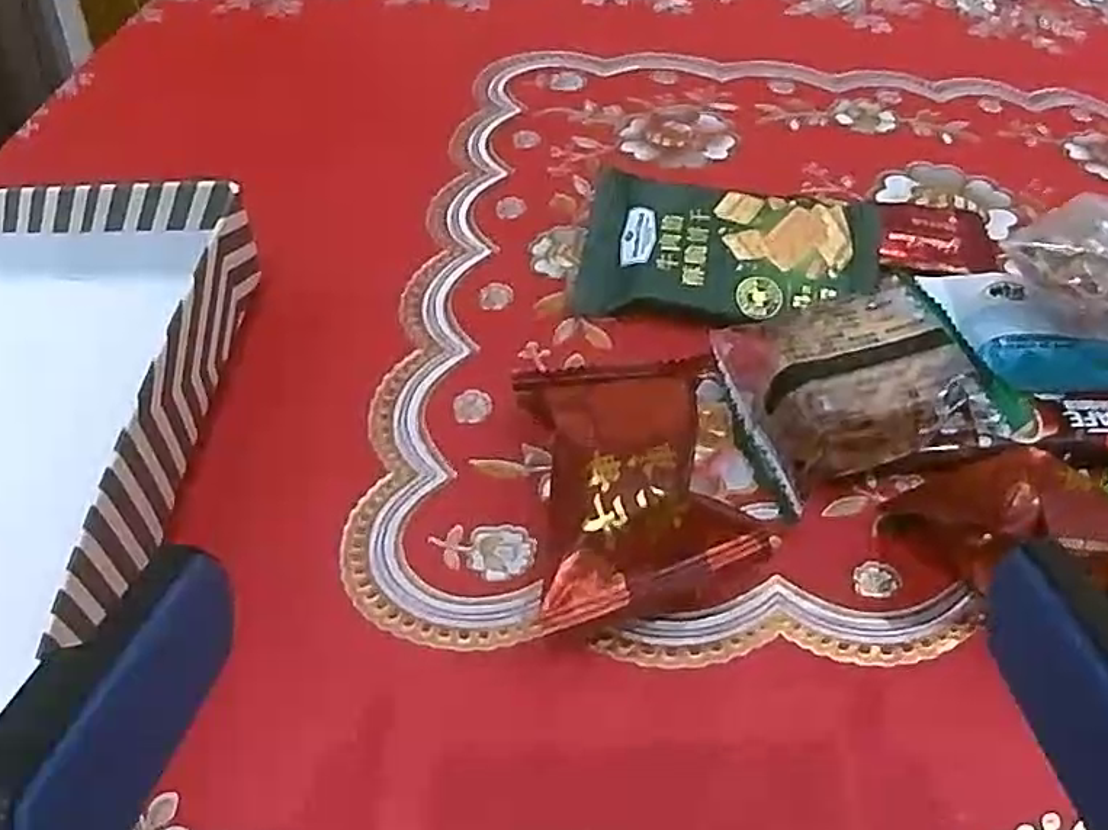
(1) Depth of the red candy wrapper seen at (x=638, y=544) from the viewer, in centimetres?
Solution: About 18.8 cm
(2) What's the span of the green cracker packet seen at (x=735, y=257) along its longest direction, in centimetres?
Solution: About 9.5 cm
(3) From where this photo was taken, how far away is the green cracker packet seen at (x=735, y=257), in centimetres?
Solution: About 27.6 cm
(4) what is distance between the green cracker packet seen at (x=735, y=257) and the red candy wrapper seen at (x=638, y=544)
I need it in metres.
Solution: About 0.114 m
